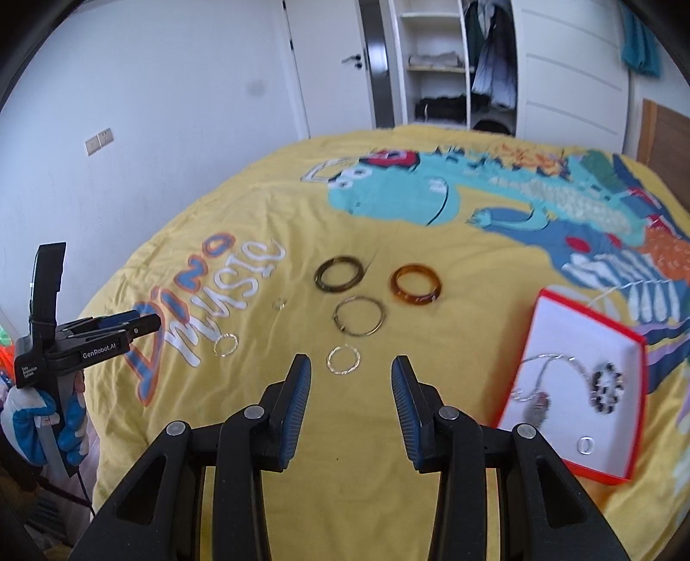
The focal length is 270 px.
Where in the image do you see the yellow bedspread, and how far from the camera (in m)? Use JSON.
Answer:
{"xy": [268, 203], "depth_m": 0.632}

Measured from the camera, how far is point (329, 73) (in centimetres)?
150.5

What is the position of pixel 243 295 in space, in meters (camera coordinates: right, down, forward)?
(-0.176, 0.001, 0.410)

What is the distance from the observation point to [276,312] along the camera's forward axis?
37.9 centimetres

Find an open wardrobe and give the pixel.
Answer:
(440, 65)

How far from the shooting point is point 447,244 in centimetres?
43.0

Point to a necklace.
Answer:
(537, 411)

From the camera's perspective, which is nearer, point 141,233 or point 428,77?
point 141,233

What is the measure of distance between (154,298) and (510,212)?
0.77 metres

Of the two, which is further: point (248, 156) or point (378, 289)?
point (248, 156)

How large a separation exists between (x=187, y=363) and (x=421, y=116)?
1.76 m

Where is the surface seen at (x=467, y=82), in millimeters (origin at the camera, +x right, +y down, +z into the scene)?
(653, -1194, 1031)

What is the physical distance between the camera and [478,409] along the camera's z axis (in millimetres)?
239

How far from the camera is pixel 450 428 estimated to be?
6.8 cm

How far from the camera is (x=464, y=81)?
1147mm

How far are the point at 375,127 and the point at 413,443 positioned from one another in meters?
2.03

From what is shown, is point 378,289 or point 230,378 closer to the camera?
point 230,378

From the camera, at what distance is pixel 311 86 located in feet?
5.66

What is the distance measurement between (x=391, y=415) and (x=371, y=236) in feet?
1.04

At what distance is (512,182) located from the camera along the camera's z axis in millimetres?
574
